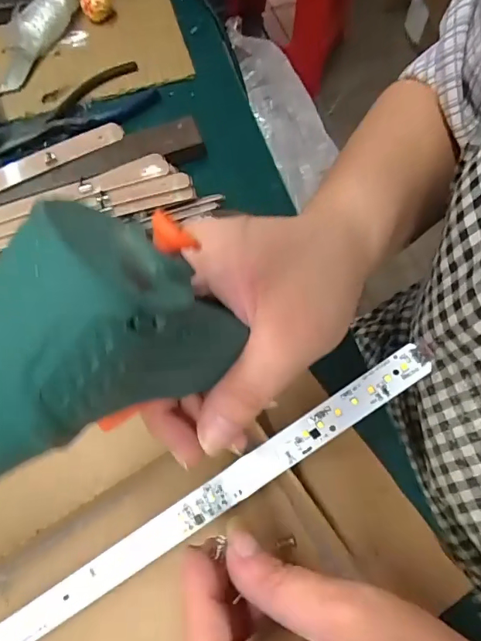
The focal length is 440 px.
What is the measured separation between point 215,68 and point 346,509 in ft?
1.26

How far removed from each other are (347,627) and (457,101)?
0.28 metres

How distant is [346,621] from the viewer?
13.9 centimetres

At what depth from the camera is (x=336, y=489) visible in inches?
10.14

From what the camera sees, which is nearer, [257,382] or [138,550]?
[257,382]

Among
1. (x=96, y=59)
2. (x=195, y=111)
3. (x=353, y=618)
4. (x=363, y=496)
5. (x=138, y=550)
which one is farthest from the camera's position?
(x=96, y=59)

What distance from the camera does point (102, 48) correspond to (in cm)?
42.2

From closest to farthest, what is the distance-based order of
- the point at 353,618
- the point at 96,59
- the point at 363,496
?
1. the point at 353,618
2. the point at 363,496
3. the point at 96,59

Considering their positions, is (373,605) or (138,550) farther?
(138,550)

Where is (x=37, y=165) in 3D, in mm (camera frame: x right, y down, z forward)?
(-156, -115, 328)

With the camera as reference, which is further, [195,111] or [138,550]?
[195,111]

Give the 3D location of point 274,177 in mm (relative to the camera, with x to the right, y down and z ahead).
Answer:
(23, -109, 364)

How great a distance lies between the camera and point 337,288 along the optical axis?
173 mm

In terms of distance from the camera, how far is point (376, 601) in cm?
14.5

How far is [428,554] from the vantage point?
0.804ft

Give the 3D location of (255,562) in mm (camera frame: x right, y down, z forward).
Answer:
(5, 94, 161)

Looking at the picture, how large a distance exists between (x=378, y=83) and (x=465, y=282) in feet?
5.35

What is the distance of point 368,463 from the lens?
0.26m

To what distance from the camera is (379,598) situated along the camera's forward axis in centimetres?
14.6

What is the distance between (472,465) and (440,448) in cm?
1.6

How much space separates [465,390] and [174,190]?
0.21 m

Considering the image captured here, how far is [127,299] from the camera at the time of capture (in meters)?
0.09

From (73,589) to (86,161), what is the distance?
0.30 meters
